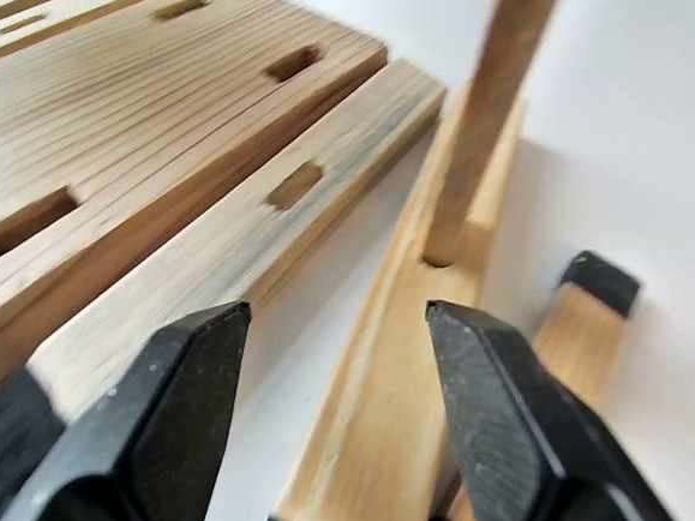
Question: Estimate how far pixel (x=168, y=379) lies from pixel (x=342, y=501) in the physical scene.
Answer: 2 inches

Question: Please compare pixel (x=159, y=364) and pixel (x=360, y=329) and say which is nearer to the camera.
Answer: Pixel (x=159, y=364)

Question: What distance separates pixel (x=63, y=280) from the camera?
Answer: 4 inches

Question: Which of these is closer to the viewer: pixel (x=346, y=250) or pixel (x=168, y=379)?
Answer: Pixel (x=168, y=379)

